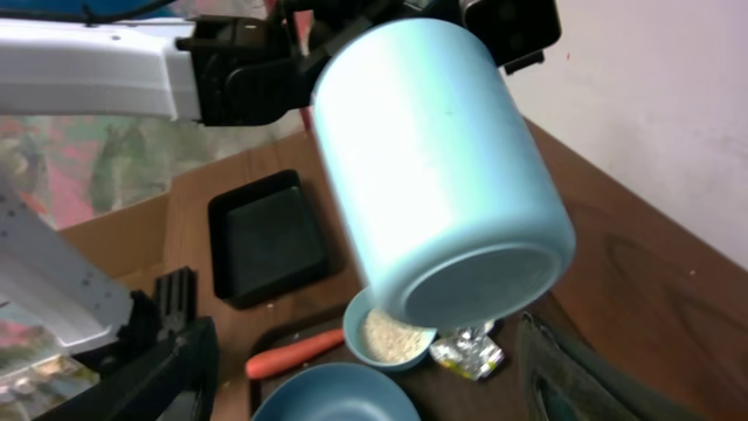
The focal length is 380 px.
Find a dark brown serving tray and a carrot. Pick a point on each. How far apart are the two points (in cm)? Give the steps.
Dark brown serving tray: pixel (450, 398), depth ~ 44.2 cm
Carrot: pixel (276, 360), depth ~ 49.5 cm
Offset in the image plane ~ 21.8 cm
Depth offset = 49.5 - 44.2 = 5.3 cm
Distance = sqrt(offset in the image plane**2 + depth offset**2) = sqrt(21.8**2 + 5.3**2) = 22.4 cm
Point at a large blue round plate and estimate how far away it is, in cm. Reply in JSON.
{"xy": [336, 392], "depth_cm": 44.8}
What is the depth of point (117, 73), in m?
0.222
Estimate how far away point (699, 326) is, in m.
0.452
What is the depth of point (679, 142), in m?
0.516
